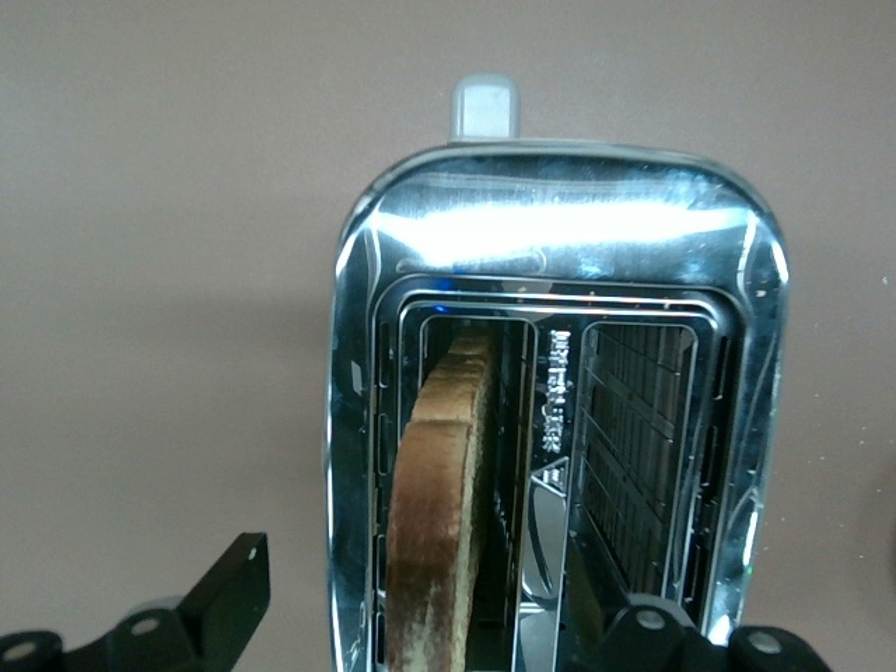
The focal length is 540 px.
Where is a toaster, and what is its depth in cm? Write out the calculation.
Location: (620, 269)
Opposite edges: (330, 374), (775, 401)
Apparent size = √((775 − 330)² + (401 − 374)²) = 446 px
Real size ≈ 14.9 cm
Distance from the camera = focal length × real size / apparent size = 540 × 14.9 / 446 = 18.0 cm
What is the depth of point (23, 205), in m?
0.349
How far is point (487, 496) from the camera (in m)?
0.198
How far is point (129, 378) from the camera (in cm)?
36.8
